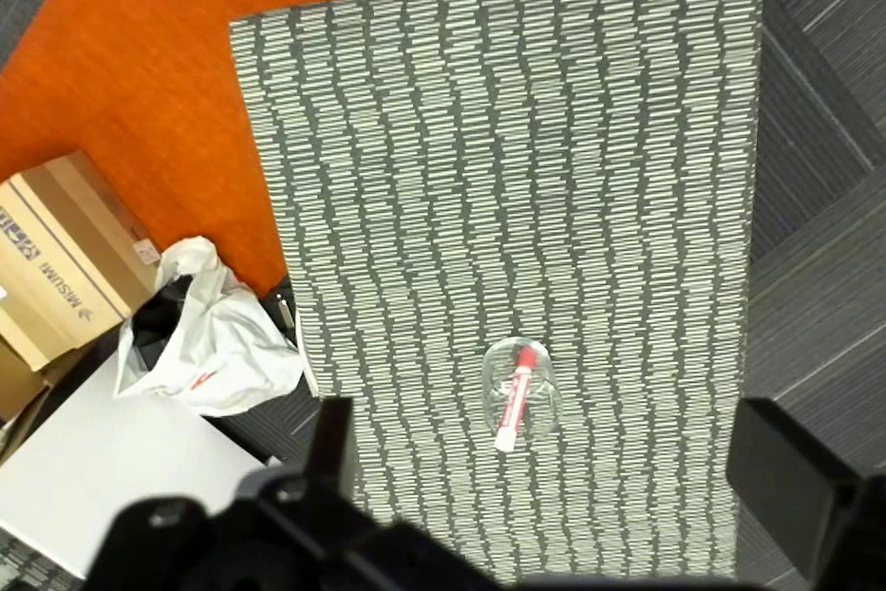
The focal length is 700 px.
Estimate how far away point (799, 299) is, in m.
1.370
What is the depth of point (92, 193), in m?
1.232
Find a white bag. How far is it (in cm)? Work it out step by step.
Pixel: (228, 367)
Endpoints: (198, 411), (228, 268)
Size in pixels = √((228 - 198)² + (411 - 268)²) = 146 px
Actual size ≈ 28.2 cm
Distance from the camera = focal length · actual size / size in pixels = 700 · 28.2 / 146 = 135.2 cm
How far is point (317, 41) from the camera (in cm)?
64.0
